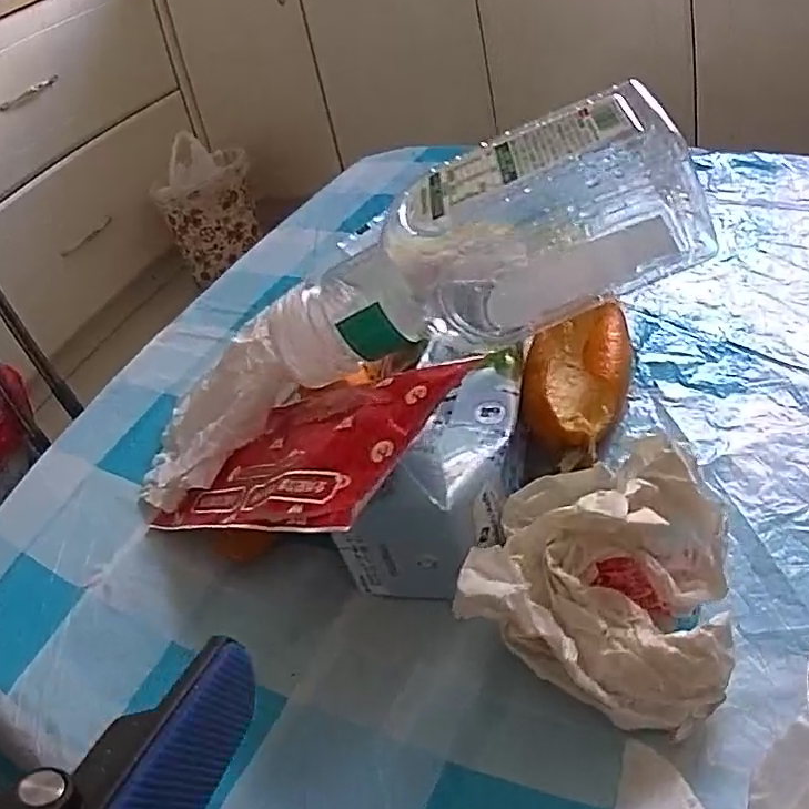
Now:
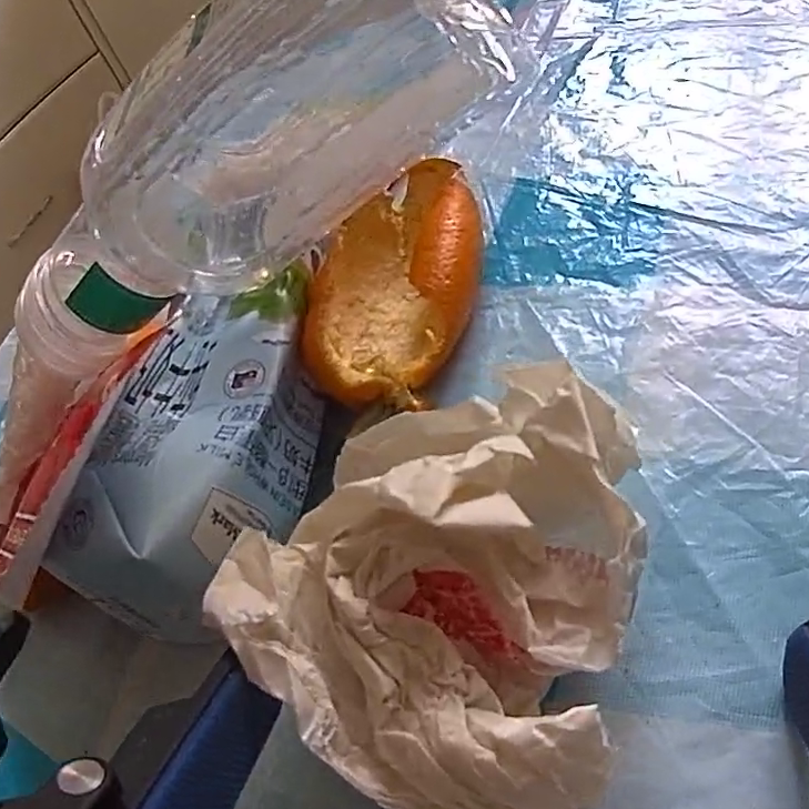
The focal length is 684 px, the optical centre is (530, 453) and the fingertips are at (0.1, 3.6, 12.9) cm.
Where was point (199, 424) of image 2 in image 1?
[459, 436]
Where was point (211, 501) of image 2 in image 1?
[483, 487]
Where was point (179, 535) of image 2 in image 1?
[463, 504]
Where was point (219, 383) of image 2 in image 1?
[468, 411]
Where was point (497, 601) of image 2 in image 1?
[650, 572]
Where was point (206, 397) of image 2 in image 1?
[460, 420]
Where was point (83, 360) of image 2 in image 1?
[322, 371]
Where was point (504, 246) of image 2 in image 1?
[640, 358]
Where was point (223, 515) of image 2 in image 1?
[489, 500]
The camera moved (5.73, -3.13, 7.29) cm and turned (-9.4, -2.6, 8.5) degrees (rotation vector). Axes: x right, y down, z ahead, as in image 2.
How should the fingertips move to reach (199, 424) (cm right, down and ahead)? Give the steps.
Same point in image 1: (459, 436)
Lens distortion: too large to triangulate
Depth by eye ≈ 13.3 cm
Right of the camera ≈ -7.0 cm
Down from the camera ≈ -0.6 cm
From the fingertips = (right, down, depth) - fingertips = (-7.0, -0.6, 13.3) - (0.1, 3.6, 12.9) = (-7.1, -4.2, 0.4) cm
Between the fingers? no
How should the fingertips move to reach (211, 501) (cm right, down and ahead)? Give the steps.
Same point in image 1: (483, 487)
Lens distortion: too large to triangulate
Depth by eye ≈ 12.4 cm
Right of the camera ≈ -6.3 cm
Down from the camera ≈ 0.9 cm
From the fingertips = (right, down, depth) - fingertips = (-6.3, 0.9, 12.4) - (0.1, 3.6, 12.9) = (-6.4, -2.7, -0.5) cm
Between the fingers? no
